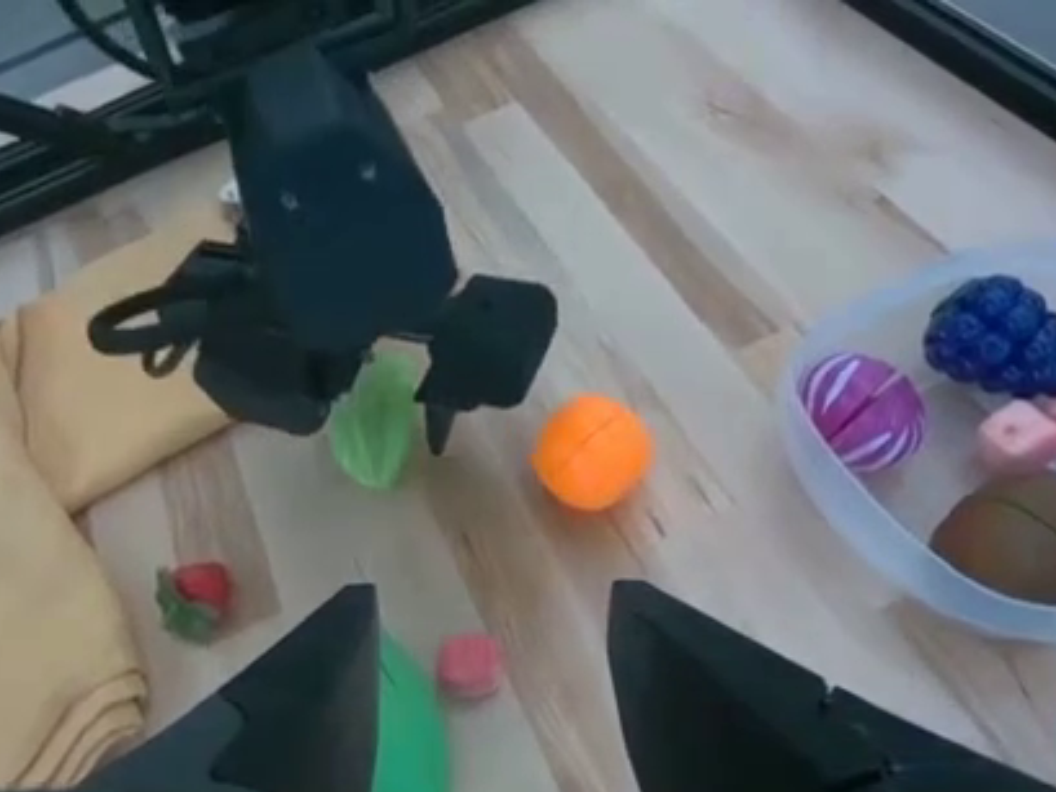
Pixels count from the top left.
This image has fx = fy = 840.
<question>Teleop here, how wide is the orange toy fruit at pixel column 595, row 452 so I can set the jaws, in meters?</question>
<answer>about 0.051 m</answer>
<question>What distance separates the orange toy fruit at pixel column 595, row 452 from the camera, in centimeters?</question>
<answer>about 37.3 cm</answer>
